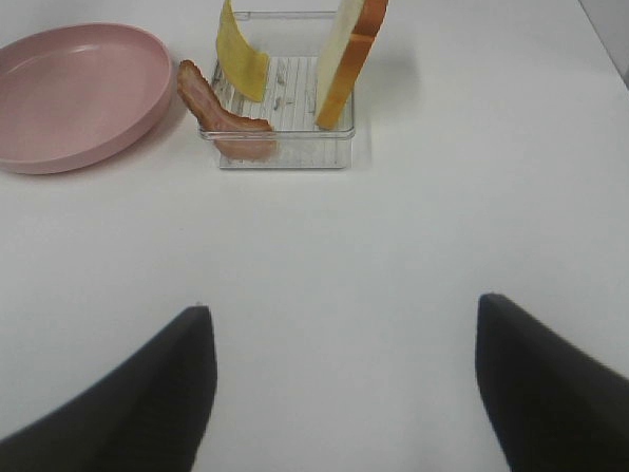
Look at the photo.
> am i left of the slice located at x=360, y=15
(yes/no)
yes
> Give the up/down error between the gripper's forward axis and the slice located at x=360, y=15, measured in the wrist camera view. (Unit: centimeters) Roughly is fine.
Roughly 6cm up.
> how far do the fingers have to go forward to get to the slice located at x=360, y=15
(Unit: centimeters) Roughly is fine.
32cm or so.
